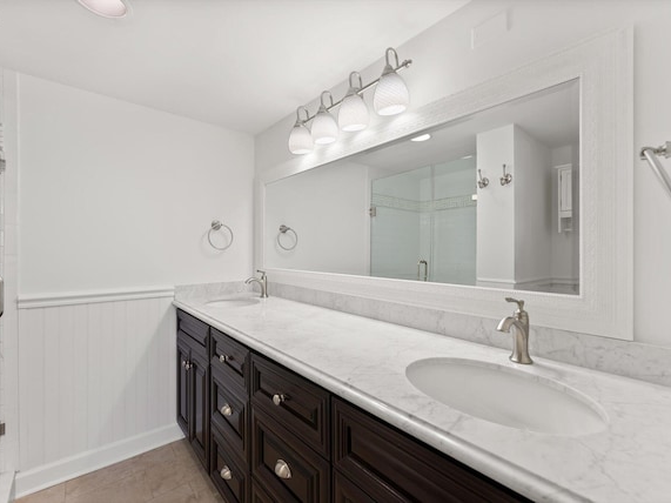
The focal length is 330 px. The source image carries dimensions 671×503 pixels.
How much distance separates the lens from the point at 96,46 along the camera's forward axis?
59.9 inches

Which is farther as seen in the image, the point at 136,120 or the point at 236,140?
the point at 236,140

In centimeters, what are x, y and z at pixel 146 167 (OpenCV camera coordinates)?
(-127, -56, 213)

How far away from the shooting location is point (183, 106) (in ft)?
7.02

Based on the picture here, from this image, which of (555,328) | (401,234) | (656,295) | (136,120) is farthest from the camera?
(136,120)

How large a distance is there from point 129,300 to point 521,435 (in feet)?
7.18

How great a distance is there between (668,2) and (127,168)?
2.50m

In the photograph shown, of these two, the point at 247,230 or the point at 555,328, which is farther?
the point at 247,230

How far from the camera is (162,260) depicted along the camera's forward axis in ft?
7.18

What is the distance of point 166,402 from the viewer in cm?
217

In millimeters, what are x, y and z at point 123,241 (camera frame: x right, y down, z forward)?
(-1356, -64, 2039)

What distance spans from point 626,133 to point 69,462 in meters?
2.91

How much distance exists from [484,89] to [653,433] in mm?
1110

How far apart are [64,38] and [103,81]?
0.37 metres

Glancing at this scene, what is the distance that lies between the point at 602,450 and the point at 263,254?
2230mm

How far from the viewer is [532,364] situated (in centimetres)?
102

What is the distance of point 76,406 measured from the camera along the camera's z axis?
73.0 inches

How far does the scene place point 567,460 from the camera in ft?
1.82

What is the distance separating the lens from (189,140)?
233 cm

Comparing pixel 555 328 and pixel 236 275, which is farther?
pixel 236 275

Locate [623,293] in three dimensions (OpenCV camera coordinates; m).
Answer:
(0.81, 0.12, 0.95)

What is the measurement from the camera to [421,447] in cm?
68

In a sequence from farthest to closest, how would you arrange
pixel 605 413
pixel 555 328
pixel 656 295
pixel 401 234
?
1. pixel 401 234
2. pixel 555 328
3. pixel 656 295
4. pixel 605 413
